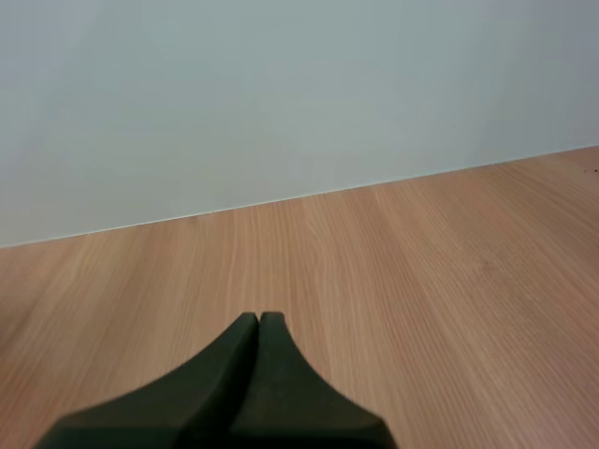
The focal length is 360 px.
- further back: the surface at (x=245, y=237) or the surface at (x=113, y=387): The surface at (x=245, y=237)
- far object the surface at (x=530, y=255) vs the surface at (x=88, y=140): The surface at (x=88, y=140)
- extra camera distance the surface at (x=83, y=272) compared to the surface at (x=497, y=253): 6.5 centimeters
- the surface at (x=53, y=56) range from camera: 32.9 centimeters
